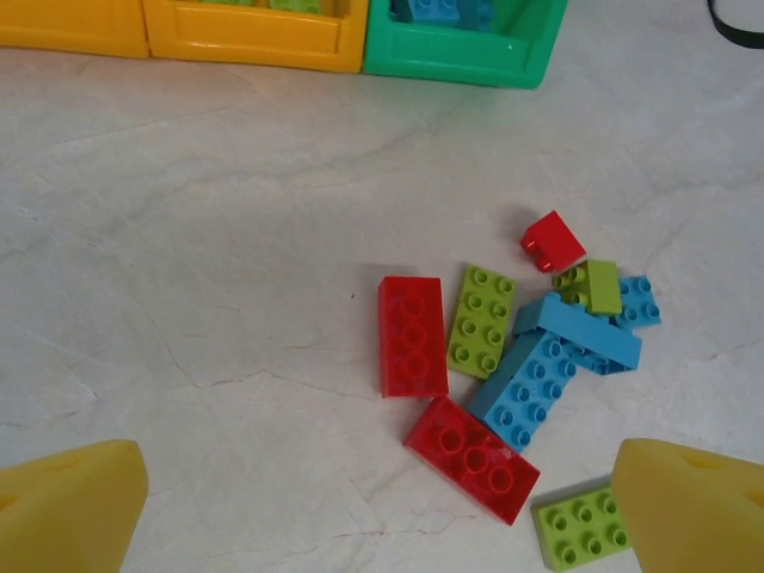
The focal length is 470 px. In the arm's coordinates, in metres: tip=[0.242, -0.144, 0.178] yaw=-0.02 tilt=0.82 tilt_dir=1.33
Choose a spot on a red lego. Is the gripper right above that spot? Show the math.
Red lego: pixel (447, 436)
Going straight down, the gripper lands at: (306, 457)
Offset right in the image ≈ 0.069 m
Offset up in the image ≈ 0.009 m
Image right, in the arm's axes = (cos(yaw), sin(yaw)) = (cos(-0.02), sin(-0.02)) = (1.000, -0.020)
Image up, in the arm's axes = (-sin(yaw), cos(yaw)) = (0.020, 1.000)
Move = offset right × image right + offset up × image up = 0.069 × (1.000, -0.020) + 0.009 × (0.020, 1.000) = (0.069, 0.008) m
New position = tip + move = (0.242, -0.144) + (0.069, 0.008) = (0.311, -0.136) m
Length of the move = √(0.069² + 0.008²) = 0.069 m
Lined up (within 0.02 m)? 0.069 ≥ 0.02, so no
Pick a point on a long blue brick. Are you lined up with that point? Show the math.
Long blue brick: pixel (601, 346)
Going straight down, the gripper lands at: (306, 457)
Offset right in the image ≈ 0.156 m
Offset up in the image ≈ 0.056 m
Image right, in the arm's axes = (cos(yaw), sin(yaw)) = (cos(-0.02), sin(-0.02)) = (1.000, -0.020)
Image up, in the arm's axes = (-sin(yaw), cos(yaw)) = (0.020, 1.000)
Move = offset right × image right + offset up × image up = 0.156 × (1.000, -0.020) + 0.056 × (0.020, 1.000) = (0.157, 0.053) m
New position = tip + move = (0.242, -0.144) + (0.157, 0.053) = (0.399, -0.091) m
Length of the move = √(0.157² + 0.053²) = 0.166 m
Lined up (within 0.02 m)? 0.166 ≥ 0.02, so no
